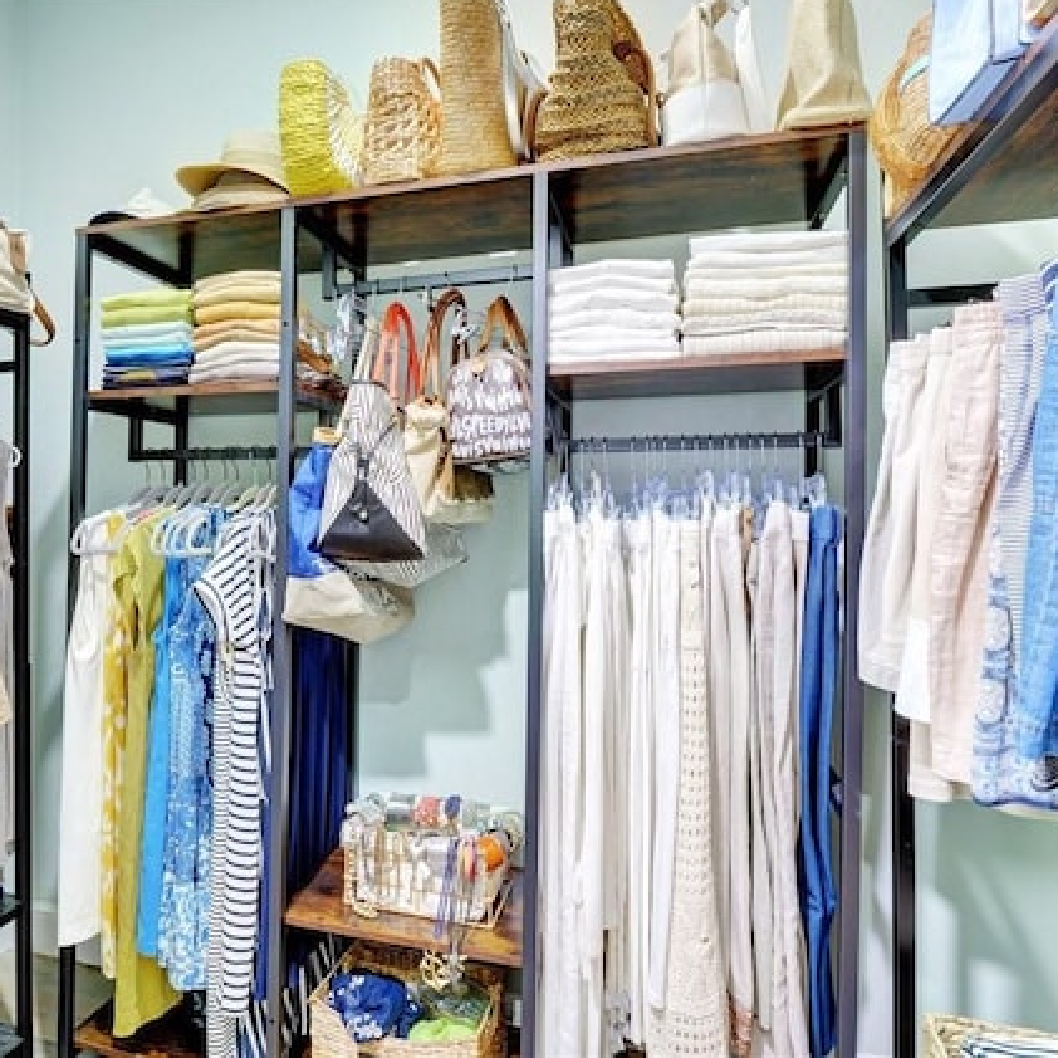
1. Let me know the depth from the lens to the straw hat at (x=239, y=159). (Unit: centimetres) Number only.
198.7
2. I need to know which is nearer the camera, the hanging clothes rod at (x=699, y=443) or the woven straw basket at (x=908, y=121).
woven straw basket
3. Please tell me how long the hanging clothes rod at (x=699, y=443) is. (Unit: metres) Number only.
0.531
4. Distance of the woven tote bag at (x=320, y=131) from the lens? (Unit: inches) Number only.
73.9
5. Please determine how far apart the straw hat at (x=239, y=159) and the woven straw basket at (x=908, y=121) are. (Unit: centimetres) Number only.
120.7
